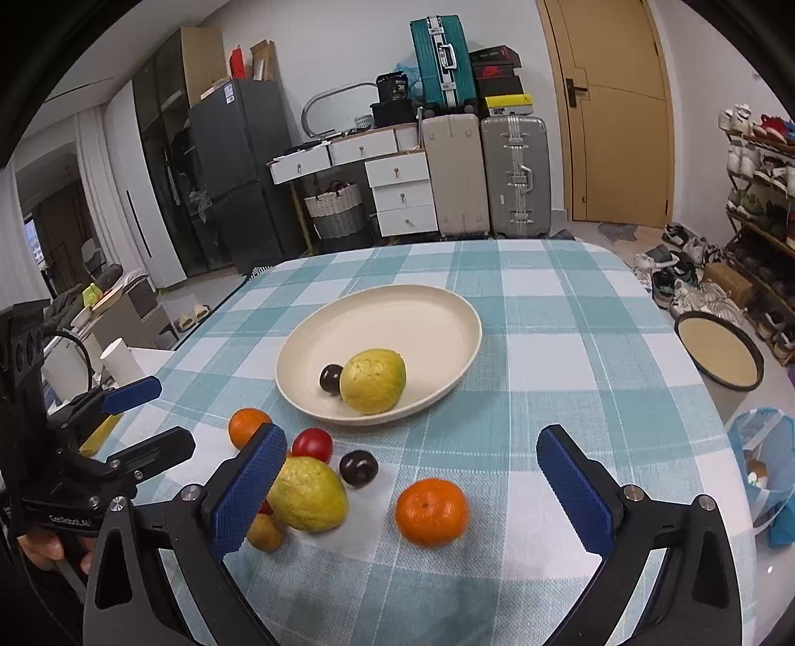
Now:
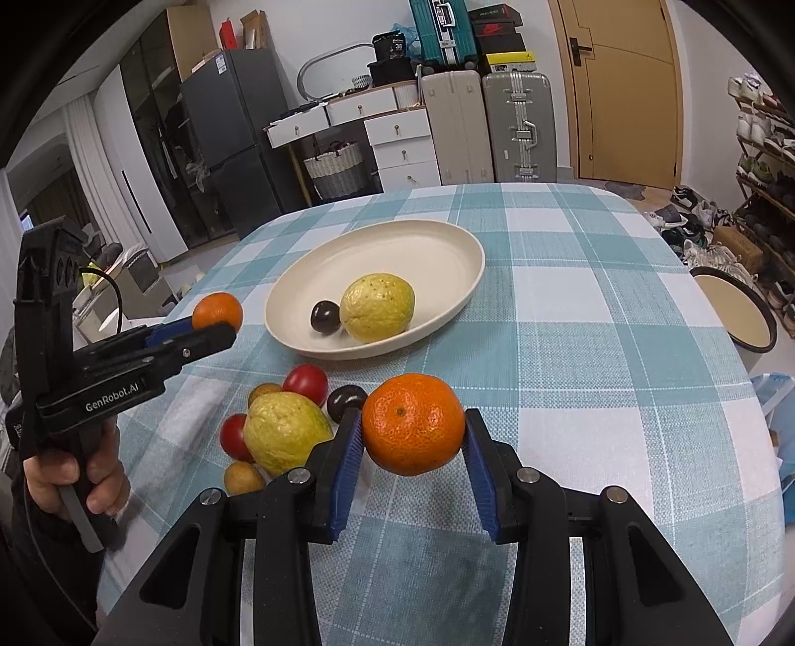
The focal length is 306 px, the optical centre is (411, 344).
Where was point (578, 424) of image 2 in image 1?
hidden
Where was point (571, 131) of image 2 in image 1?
[565, 174]
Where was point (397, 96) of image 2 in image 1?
[398, 138]
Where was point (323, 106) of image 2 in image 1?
[326, 145]
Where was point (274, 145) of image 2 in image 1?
[276, 182]
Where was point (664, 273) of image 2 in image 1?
[649, 334]
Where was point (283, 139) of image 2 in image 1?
[285, 176]
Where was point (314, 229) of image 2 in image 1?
[317, 282]
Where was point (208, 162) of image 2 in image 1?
[211, 192]
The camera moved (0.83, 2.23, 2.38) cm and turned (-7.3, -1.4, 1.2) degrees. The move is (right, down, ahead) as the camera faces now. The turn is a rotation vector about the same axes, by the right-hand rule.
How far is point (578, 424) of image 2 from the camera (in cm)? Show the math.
In image 1: hidden, so can't triangulate
Depth ≈ 14.7 cm
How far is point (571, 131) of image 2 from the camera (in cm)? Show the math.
In image 1: (565, 174)
Lens distortion: too large to triangulate
Depth ≈ 142.5 cm
